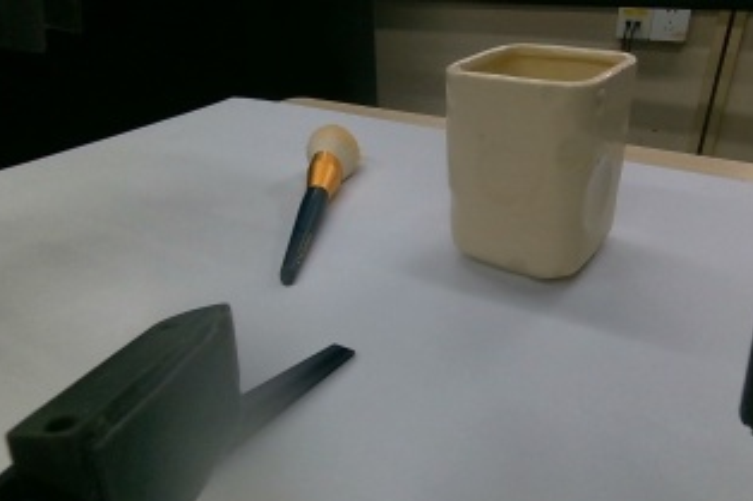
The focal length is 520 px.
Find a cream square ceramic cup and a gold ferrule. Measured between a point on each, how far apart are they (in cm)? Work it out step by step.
Cream square ceramic cup: pixel (538, 94), depth ≈ 23.3 cm
Gold ferrule: pixel (324, 164), depth ≈ 39.6 cm
Difference across the image ≈ 13.2 cm
Depth difference = 39.6 - 23.3 = 16.3 cm
Total distance = √(difference across the image² + depth difference²) = √(13.2² + 16.3²) = 21.0 cm
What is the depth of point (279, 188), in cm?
41.9
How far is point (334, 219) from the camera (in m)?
0.369
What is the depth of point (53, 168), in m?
0.479
